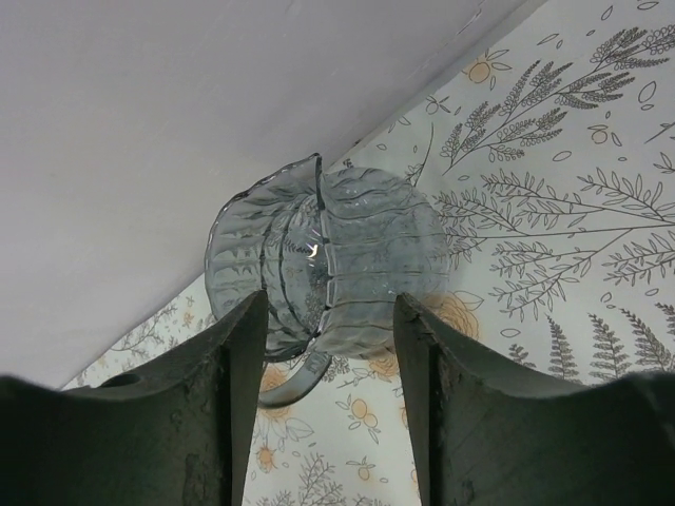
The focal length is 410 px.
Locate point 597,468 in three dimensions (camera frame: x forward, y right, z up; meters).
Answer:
(0.040, 0.025, -0.021)

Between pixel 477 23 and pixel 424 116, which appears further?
pixel 424 116

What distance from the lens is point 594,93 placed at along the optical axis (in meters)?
0.19

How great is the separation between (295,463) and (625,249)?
0.25 metres

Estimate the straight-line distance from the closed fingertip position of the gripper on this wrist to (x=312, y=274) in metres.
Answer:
0.03

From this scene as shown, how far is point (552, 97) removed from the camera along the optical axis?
197mm

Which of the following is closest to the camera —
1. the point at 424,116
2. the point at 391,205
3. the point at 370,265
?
the point at 370,265

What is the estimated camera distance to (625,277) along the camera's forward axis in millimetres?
183

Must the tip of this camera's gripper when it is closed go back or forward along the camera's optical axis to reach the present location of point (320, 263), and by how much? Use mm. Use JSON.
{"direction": "forward", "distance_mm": 20}

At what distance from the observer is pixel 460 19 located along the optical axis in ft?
0.65

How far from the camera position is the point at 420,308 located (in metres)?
0.12

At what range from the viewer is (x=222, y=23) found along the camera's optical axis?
5.81 inches

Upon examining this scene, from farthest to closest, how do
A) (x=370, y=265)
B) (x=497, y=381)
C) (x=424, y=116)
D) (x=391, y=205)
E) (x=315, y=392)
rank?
1. (x=315, y=392)
2. (x=424, y=116)
3. (x=391, y=205)
4. (x=370, y=265)
5. (x=497, y=381)

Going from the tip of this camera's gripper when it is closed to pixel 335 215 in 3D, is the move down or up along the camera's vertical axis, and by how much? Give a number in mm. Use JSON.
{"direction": "up", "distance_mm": 33}

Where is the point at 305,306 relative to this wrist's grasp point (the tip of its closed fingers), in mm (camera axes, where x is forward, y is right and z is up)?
(25, -11, -4)

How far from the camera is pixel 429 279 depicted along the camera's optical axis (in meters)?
0.21

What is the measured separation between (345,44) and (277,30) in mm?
35

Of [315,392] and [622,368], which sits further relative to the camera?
[315,392]

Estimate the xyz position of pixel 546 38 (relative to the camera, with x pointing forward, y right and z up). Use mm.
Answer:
(198, 102, 104)

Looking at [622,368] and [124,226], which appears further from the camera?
[124,226]

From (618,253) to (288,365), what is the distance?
0.701ft

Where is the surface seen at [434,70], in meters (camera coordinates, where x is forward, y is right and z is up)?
(0.226, 0.054, 0.101)

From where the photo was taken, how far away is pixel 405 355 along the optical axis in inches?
4.71

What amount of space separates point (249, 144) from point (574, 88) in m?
0.16

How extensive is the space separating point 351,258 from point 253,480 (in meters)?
0.25

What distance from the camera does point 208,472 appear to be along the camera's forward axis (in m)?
0.08

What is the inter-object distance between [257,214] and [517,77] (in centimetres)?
14.6
